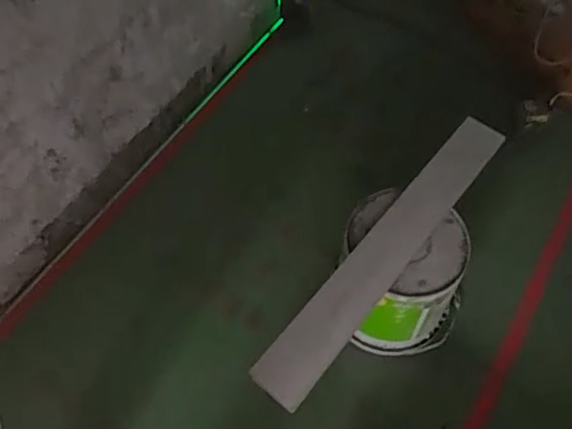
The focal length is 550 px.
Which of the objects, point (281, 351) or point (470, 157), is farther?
point (470, 157)

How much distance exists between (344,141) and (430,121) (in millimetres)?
314

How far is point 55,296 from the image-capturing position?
165.6 cm

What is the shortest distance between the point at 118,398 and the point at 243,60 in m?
1.353

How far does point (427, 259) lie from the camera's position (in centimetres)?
123.7

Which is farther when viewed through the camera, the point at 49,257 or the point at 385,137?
the point at 385,137

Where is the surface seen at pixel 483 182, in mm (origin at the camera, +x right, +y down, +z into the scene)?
(689, -112, 1926)

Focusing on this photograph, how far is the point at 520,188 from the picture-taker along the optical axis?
6.258ft

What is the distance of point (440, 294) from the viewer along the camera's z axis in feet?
3.998

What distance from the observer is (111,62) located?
1.536m

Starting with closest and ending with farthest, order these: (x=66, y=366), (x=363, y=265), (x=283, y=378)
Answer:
1. (x=283, y=378)
2. (x=363, y=265)
3. (x=66, y=366)

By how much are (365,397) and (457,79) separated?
1151mm

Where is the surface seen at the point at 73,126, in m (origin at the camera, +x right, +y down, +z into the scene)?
(-0.574, -0.238, 1.495)

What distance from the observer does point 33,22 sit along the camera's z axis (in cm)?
123.2

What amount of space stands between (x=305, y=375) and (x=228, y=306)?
661 mm

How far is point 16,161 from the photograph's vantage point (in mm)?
1366

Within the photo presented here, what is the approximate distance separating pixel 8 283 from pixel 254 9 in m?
1.304

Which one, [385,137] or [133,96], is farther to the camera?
[385,137]

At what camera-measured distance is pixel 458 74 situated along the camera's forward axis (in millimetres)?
1972

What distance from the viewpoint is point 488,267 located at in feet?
5.713

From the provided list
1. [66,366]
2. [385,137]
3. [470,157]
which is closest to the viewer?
[470,157]

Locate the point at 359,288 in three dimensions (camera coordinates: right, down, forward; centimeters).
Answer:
(15.6, 15.7, 118.2)

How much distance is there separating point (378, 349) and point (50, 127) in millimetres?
1038
